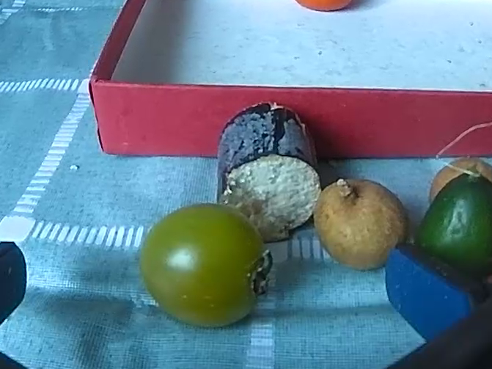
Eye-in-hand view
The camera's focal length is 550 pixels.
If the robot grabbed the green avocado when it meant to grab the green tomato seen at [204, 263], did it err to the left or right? Right.
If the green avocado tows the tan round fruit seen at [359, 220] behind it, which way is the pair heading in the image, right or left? Right.
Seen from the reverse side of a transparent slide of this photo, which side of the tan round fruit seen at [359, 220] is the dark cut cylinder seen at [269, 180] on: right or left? Right.
